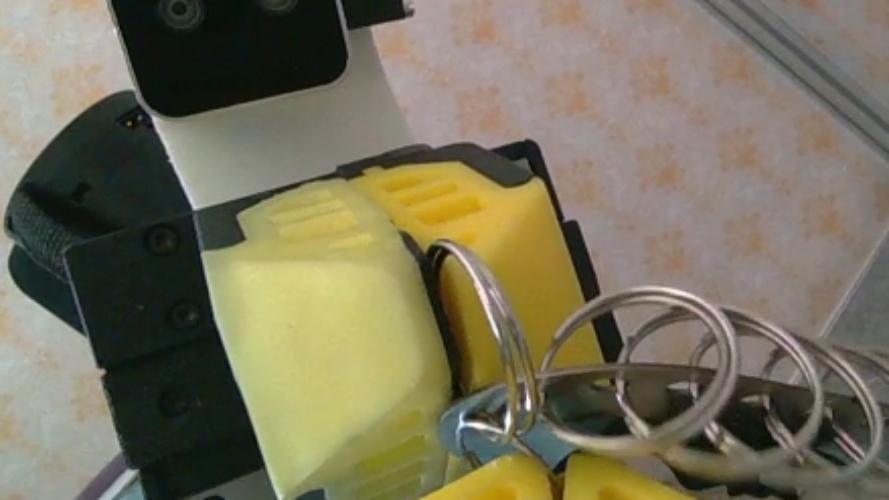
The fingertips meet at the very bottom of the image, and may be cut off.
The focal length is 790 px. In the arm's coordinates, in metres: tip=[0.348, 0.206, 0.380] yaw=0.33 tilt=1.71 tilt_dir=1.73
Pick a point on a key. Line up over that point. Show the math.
Key: pixel (493, 415)
Where the gripper would land: (568, 497)
Error right in the image ≈ 0.003 m
Error up in the image ≈ 0.000 m
Image right, in the arm's axes = (cos(yaw), sin(yaw)) = (cos(0.33), sin(0.33)) = (0.946, 0.324)
Image up, in the arm's axes = (-sin(yaw), cos(yaw)) = (-0.324, 0.946)
Move = error right * image right + error up * image up = 0.003 * (0.946, 0.324) + 0.000 * (-0.324, 0.946) = (0.003, 0.001) m
Target = tip + move = (0.348, 0.206) + (0.003, 0.001) = (0.351, 0.207) m
Distance to move = sqrt(0.003^2 + 0.001^2) = 0.003 m
Lined up before the move (within 0.02 m)? 0.003 < 0.02, so yes
